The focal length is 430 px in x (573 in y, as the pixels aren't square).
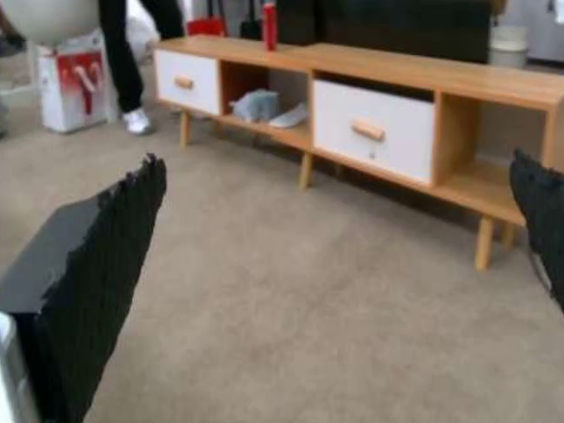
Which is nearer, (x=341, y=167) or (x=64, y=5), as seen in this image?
(x=341, y=167)

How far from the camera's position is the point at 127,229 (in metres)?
0.09

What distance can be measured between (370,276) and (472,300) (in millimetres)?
255

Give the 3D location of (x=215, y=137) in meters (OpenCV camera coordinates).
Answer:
(-0.318, -0.272, 2.053)

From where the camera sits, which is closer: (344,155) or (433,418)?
(433,418)

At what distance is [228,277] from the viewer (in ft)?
3.84

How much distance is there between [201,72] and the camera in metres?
1.74

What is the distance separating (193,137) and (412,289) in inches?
51.16

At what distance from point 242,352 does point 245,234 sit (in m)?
0.43

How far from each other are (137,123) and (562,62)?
10.065 feet

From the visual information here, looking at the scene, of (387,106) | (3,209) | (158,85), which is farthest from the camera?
(158,85)

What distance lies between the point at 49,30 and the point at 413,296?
2.26 metres

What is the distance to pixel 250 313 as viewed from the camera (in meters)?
1.05

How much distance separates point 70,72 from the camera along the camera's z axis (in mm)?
2093

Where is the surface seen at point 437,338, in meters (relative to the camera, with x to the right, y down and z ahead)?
(0.347, 0.211, 0.949)

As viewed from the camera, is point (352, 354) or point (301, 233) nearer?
point (352, 354)

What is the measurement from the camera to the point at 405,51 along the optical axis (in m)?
1.44

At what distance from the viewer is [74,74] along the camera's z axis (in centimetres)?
210.9

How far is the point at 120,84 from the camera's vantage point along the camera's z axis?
208.6 cm

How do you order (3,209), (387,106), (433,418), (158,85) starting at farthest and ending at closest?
(158,85), (3,209), (387,106), (433,418)

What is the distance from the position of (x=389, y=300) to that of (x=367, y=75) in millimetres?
503

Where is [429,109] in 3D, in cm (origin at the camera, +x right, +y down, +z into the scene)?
(40.1, -21.0, 112.9)

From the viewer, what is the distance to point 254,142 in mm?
1993
